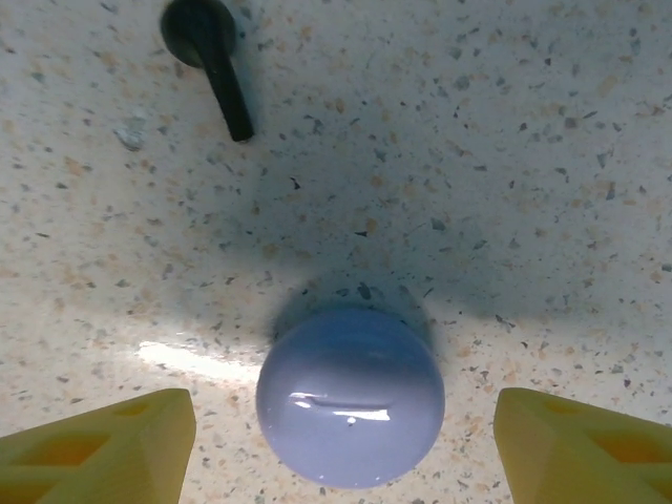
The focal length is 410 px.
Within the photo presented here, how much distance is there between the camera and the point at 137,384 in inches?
4.78

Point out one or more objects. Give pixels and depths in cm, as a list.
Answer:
- lavender case (350, 394): 9.9 cm

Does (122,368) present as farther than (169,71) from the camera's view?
Yes

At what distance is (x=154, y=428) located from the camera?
76 mm

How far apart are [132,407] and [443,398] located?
0.073 metres

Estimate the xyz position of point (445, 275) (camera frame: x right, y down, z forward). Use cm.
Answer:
(2.9, 0.5, 11.1)

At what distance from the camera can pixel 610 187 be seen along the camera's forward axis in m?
0.105

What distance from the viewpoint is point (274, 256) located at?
11.1cm

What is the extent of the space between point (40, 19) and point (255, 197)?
0.214ft

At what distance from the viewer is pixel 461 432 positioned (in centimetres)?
12.4

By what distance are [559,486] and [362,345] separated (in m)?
0.047

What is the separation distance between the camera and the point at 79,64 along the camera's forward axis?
10.0cm

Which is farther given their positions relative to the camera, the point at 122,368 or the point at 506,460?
the point at 122,368

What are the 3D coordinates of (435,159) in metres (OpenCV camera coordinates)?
(0.025, -0.025, 0.104)

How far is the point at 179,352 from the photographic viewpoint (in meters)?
0.119

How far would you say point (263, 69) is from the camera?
0.099 meters

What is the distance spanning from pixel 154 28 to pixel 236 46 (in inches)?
0.79

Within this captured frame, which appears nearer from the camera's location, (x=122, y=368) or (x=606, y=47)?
(x=606, y=47)
